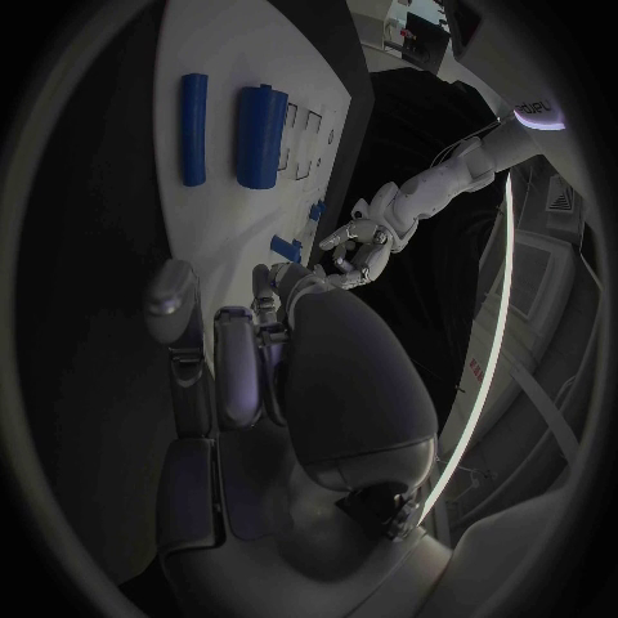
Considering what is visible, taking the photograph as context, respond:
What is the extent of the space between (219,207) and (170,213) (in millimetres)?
44

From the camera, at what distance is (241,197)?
5.35 inches

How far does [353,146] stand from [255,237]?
51.2 cm

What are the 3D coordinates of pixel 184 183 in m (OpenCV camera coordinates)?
(-0.066, -0.056, 0.073)

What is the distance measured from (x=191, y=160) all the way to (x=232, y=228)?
7.7 cm

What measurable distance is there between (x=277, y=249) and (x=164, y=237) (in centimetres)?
13.7

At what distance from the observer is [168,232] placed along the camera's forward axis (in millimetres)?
82

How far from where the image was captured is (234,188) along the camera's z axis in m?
0.123

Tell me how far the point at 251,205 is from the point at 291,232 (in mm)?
137

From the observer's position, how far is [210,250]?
0.415 feet

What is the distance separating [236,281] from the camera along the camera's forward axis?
0.178 m

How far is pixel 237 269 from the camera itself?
172mm

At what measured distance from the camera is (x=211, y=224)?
11.6cm

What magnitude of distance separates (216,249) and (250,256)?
0.053 meters

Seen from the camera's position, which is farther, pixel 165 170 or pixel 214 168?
pixel 214 168

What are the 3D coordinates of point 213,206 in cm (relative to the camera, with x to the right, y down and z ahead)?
(-6.8, -6.1, 11.0)

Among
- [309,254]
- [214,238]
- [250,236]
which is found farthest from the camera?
[309,254]

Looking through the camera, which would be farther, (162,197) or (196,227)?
(196,227)

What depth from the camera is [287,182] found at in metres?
0.199

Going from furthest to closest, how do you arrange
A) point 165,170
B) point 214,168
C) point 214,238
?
point 214,238 > point 214,168 > point 165,170

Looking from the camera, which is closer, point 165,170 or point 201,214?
point 165,170

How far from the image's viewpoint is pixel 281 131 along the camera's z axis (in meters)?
0.100

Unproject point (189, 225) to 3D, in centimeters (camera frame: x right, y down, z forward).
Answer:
(-7.7, -4.5, 9.7)
